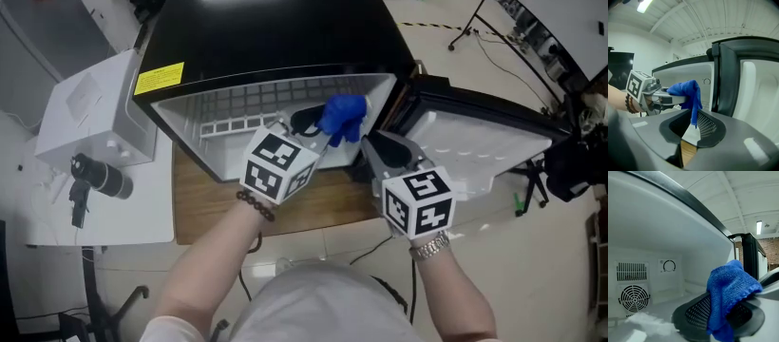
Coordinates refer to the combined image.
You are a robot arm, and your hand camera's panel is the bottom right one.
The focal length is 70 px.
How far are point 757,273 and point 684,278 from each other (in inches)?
9.60

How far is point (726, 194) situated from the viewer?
129.4 cm

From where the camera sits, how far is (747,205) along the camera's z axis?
1.410m

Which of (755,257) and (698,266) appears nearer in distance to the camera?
(755,257)

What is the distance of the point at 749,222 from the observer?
2.057 m

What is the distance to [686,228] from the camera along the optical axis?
0.085m

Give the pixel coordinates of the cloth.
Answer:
(728, 295)

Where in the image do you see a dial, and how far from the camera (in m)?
[669, 266], 0.260 m

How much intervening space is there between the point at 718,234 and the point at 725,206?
2378 mm

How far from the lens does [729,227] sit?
9.199ft

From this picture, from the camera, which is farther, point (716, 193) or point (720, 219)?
point (720, 219)

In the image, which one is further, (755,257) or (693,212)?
(755,257)

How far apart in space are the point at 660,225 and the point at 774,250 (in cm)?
415.5

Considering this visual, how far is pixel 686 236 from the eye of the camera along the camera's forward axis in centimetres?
10.9

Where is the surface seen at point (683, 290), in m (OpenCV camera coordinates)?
(-0.045, 0.135, 0.278)

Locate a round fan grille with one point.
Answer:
(634, 297)

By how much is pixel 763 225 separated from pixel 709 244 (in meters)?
3.633

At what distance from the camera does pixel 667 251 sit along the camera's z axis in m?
0.230

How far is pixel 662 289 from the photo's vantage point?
0.764 ft

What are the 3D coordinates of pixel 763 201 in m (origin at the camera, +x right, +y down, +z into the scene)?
(1.804, -1.626, 0.994)
